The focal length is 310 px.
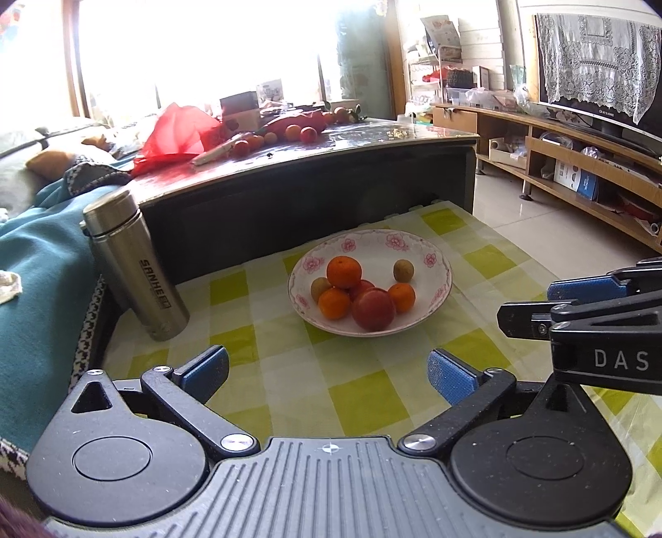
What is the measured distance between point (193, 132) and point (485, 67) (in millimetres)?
1876

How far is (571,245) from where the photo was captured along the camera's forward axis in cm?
89.2

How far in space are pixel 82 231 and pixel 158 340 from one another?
0.224 m

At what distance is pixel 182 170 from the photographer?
0.498 m

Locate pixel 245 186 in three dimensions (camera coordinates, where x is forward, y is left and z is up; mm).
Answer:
(386, 112, 123)

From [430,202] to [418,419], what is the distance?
38.3 cm

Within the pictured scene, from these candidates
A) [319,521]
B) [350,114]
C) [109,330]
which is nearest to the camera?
[319,521]

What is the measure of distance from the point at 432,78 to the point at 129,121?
8.268 ft

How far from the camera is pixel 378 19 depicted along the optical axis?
6.971ft

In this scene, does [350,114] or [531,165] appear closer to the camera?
[350,114]

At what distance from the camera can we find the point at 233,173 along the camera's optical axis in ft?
1.213

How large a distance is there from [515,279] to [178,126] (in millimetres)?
696

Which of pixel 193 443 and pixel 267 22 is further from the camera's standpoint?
pixel 267 22

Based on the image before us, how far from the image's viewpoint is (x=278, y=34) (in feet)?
6.639

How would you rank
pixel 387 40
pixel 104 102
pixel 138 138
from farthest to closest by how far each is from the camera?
pixel 387 40
pixel 104 102
pixel 138 138

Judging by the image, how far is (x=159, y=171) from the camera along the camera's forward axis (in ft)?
1.870

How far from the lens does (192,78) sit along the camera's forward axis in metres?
2.016

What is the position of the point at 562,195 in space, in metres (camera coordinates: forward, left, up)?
(0.974, -0.958, 0.349)

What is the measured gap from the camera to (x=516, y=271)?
1.136 ft

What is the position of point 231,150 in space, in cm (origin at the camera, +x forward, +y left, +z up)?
(48.4, 17.1, 22.3)

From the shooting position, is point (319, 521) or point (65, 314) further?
point (65, 314)

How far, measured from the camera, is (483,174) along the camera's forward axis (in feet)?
5.146

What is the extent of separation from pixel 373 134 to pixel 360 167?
0.124 m
